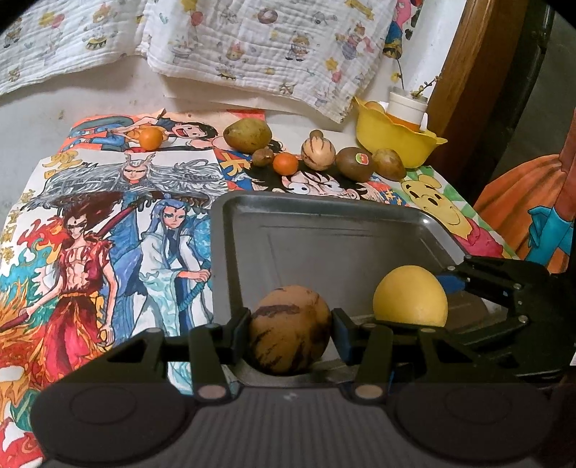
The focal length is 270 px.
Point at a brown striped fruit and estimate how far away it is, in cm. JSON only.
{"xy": [289, 334], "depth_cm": 13.0}
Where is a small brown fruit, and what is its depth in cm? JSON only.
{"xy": [262, 157], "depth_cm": 34.3}
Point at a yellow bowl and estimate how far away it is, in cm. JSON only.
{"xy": [392, 142], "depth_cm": 47.0}
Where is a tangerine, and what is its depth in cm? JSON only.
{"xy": [284, 164], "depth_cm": 34.4}
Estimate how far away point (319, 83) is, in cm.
46.0
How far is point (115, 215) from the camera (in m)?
0.203
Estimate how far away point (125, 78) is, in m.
0.326
